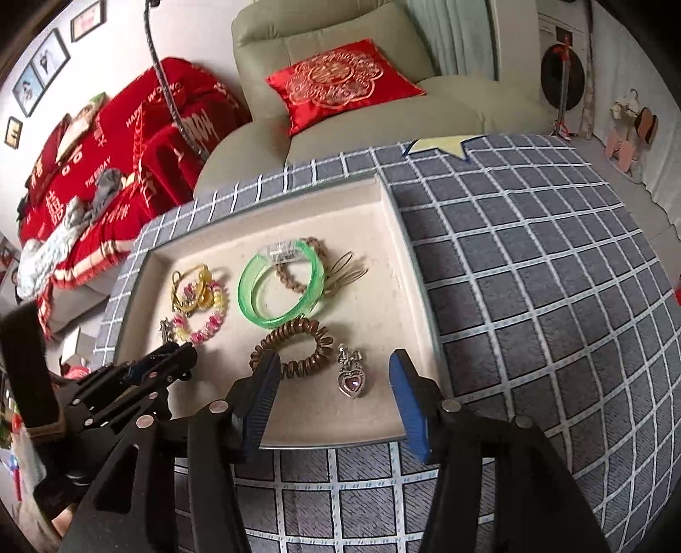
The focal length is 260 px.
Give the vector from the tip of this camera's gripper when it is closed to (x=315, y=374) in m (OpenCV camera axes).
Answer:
(-0.014, 0.020, 0.043)

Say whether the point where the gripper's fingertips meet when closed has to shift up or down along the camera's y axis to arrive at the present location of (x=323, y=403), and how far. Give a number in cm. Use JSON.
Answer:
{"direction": "down", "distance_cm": 3.7}

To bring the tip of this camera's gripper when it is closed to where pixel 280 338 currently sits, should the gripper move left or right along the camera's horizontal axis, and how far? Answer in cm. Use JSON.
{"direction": "left", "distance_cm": 3.8}

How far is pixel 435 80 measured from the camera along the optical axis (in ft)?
2.05

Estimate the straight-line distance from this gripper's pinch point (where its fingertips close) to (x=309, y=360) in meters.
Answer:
0.04

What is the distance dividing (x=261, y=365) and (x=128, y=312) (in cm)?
23.5

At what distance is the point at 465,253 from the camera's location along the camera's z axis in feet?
0.63

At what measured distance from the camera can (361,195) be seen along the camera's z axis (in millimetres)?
236

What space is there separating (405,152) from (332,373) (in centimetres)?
27.1

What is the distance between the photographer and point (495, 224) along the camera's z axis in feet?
0.65

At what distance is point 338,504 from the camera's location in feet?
0.40

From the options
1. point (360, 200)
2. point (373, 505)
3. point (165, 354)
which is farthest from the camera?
point (360, 200)

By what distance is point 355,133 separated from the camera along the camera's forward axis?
526 millimetres

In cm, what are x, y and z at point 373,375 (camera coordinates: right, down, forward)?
(2.6, 5.5, 16.2)

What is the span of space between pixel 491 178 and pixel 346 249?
0.18 meters

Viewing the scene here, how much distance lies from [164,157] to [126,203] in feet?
1.27

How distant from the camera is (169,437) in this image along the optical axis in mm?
62

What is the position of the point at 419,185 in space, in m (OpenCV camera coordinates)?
(0.089, -0.109, 0.246)

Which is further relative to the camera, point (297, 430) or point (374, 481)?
point (297, 430)

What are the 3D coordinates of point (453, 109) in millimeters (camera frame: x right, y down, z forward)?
(296, -446, 482)

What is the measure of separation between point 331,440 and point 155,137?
0.94 m

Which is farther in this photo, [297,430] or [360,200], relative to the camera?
[360,200]

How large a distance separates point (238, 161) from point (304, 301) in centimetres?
52.2

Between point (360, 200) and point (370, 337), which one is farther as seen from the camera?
point (360, 200)

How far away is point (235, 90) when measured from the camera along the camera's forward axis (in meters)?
1.05

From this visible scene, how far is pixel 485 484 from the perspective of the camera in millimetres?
105

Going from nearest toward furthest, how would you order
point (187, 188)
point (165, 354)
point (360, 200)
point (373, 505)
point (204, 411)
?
point (204, 411)
point (373, 505)
point (165, 354)
point (360, 200)
point (187, 188)
